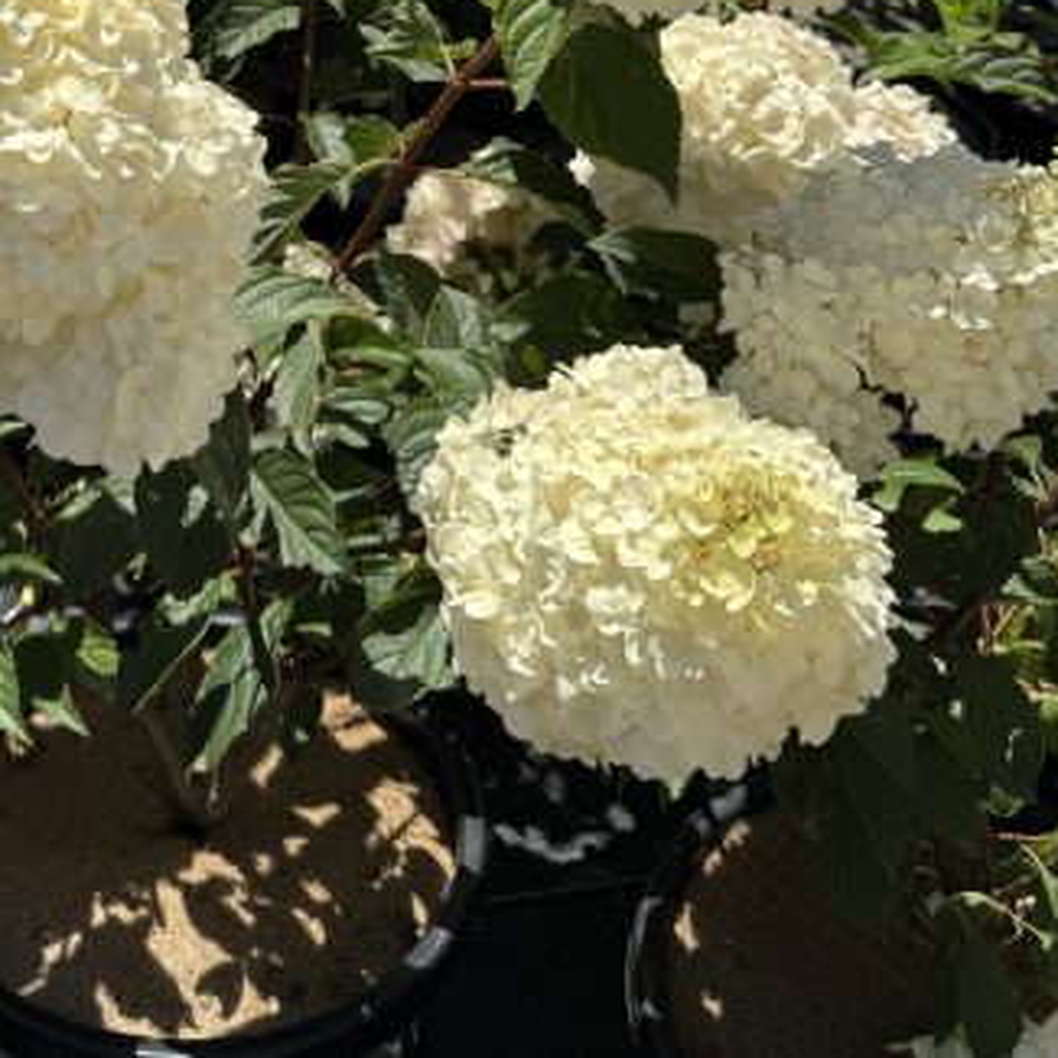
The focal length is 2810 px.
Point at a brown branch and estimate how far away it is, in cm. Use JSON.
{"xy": [411, 157], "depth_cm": 130.4}
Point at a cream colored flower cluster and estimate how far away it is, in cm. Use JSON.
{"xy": [4, 164], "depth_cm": 99.2}
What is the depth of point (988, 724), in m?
1.206
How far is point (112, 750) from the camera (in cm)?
148.4
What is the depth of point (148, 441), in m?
1.032
